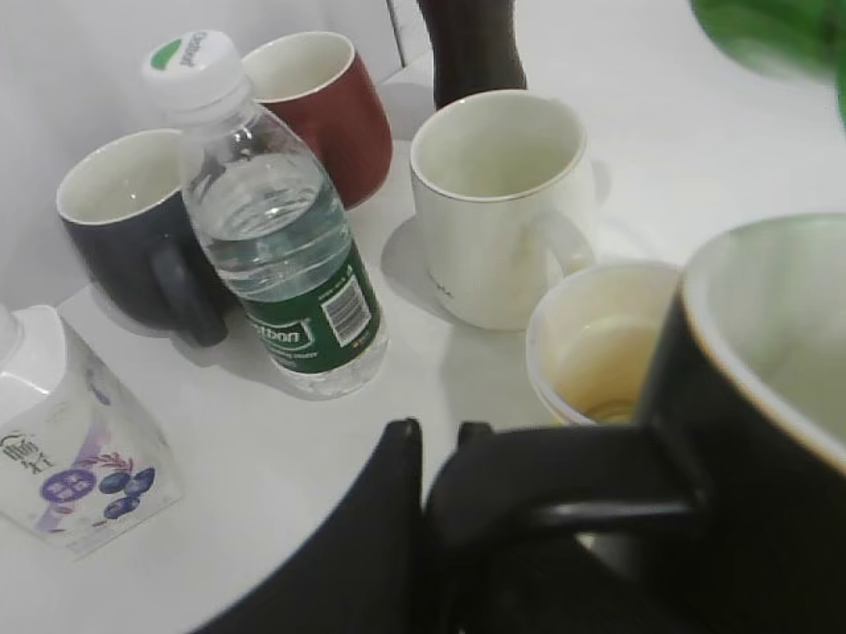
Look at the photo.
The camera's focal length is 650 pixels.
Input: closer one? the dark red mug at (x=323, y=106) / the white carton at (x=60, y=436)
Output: the white carton
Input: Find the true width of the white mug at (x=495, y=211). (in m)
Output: 0.080 m
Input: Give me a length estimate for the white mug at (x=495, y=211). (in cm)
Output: 11.7 cm
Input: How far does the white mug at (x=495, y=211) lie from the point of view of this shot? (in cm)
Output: 27.1 cm
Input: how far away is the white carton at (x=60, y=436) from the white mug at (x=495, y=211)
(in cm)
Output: 18.9 cm
